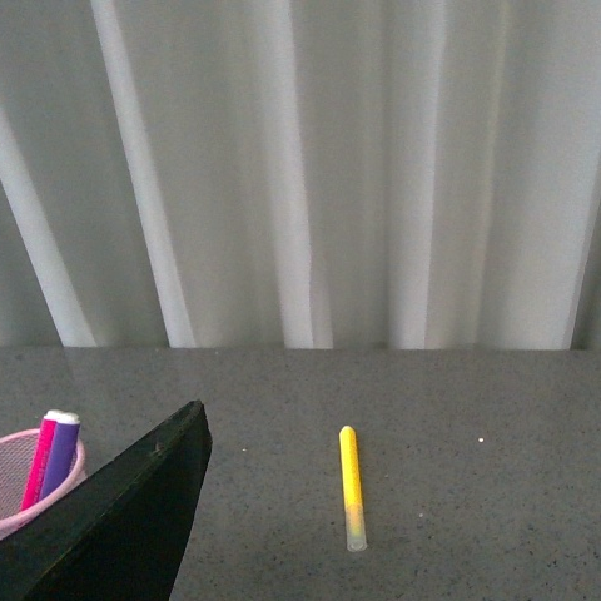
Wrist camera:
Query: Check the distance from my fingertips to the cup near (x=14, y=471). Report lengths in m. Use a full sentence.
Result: The distance separating the cup near (x=14, y=471) from the fingertips is 0.411 m.
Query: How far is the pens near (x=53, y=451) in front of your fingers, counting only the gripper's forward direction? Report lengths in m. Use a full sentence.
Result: To be level with the pens near (x=53, y=451), the gripper must still advance 0.183 m.
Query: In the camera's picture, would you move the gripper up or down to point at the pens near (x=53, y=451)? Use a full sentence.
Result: To be aimed dead at the pens near (x=53, y=451), I should move in my camera view down.
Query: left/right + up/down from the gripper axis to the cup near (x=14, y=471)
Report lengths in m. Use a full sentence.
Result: In the end effector's frame, pointing the fingers straight at the cup near (x=14, y=471) calls for a shift of 0.280 m left and 0.233 m down.
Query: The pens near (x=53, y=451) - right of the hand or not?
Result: no
